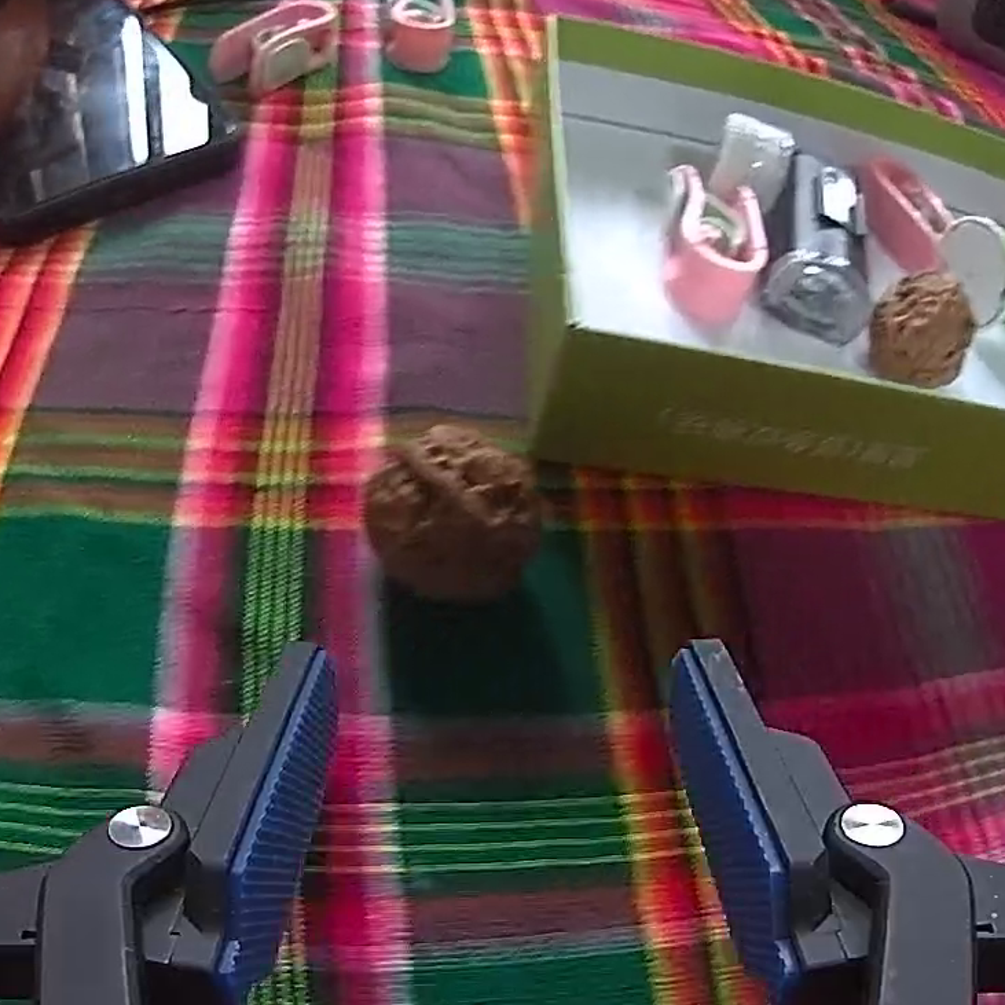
Query: Reading the objects left to right like words in a sentence, does the black phone come after or before the brown walnut?
[A] before [B] after
Result: A
Query: Does hugging the left side of the frame give more or less clearance from the black phone than hugging the right side?
[A] less [B] more
Result: A
Query: After exchanging the positions of the black phone and the brown walnut, would the camera see the brown walnut as the nearer of the two?
[A] yes [B] no
Result: B
